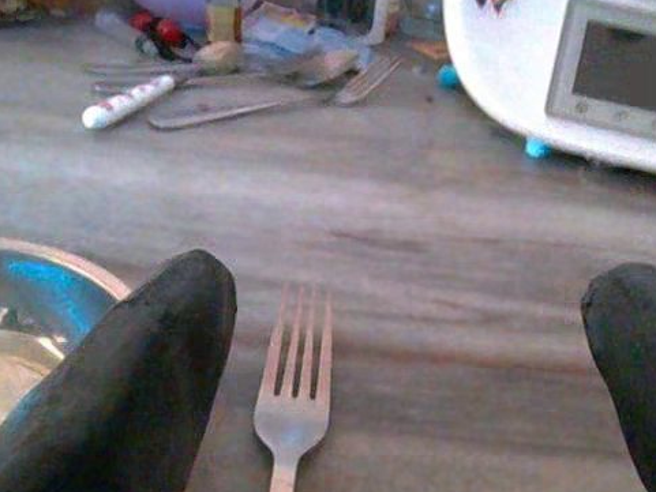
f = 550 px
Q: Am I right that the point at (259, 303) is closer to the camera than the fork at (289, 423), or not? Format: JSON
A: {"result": false}
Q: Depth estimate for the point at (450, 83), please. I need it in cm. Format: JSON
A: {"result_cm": 44.3}
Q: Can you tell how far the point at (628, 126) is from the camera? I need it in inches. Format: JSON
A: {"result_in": 12.8}
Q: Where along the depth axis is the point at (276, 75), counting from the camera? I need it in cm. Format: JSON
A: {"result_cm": 41.1}
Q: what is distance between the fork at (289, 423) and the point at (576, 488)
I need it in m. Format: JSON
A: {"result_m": 0.091}
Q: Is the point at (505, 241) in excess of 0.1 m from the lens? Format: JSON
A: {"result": true}
